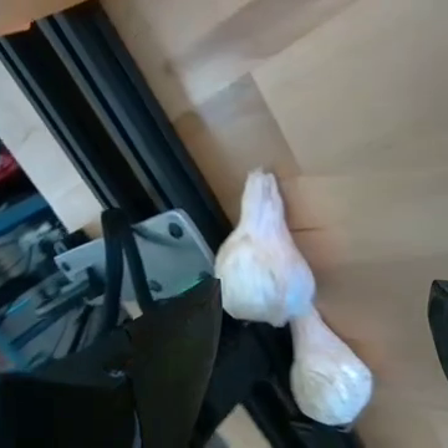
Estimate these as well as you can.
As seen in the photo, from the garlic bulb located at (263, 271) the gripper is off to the right.
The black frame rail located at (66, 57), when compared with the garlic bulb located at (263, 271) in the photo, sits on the left.
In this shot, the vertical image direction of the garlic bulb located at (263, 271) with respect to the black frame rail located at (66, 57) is down.
